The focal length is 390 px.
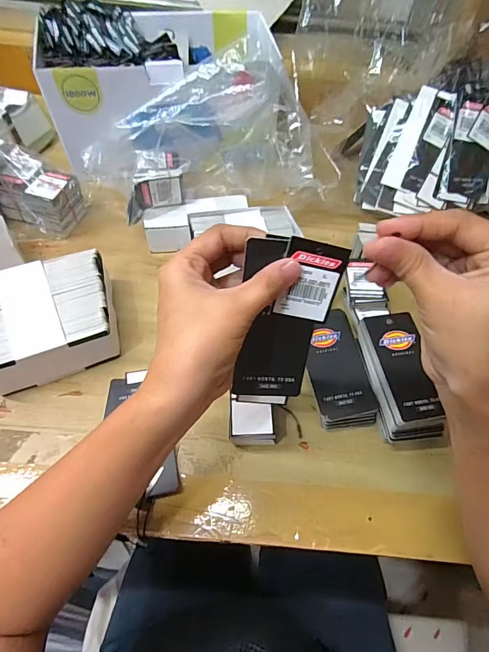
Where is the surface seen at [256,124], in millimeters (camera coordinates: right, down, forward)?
(16, -246, 500)

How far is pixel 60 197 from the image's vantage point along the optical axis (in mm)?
455

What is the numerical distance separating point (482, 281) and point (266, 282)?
10.9 cm

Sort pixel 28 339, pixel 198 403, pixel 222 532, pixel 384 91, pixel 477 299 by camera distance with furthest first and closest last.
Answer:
pixel 384 91 → pixel 28 339 → pixel 222 532 → pixel 198 403 → pixel 477 299

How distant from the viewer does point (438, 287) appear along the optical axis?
193 mm

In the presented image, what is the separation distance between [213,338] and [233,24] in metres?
0.517

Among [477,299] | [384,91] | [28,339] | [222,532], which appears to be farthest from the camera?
[384,91]

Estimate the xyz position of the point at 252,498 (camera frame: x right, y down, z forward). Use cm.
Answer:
(0.8, 14.7, 31.7)

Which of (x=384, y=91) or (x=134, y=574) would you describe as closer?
(x=134, y=574)

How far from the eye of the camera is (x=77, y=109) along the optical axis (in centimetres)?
47.1

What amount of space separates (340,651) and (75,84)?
688 mm

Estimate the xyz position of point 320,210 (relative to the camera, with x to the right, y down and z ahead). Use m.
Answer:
(0.104, -0.154, 0.535)

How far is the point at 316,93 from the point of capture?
51.2cm

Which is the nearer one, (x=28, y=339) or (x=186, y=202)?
(x=28, y=339)

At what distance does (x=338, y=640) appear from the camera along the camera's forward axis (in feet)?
1.327

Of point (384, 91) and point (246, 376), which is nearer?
point (246, 376)

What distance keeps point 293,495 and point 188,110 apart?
0.429 meters

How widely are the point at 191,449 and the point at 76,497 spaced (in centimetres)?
13.4

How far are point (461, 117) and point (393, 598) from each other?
0.607 m

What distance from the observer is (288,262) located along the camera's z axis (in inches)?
8.91

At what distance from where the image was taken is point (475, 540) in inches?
9.70

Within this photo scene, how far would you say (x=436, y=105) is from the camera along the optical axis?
475 millimetres

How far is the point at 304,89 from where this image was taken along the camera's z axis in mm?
509
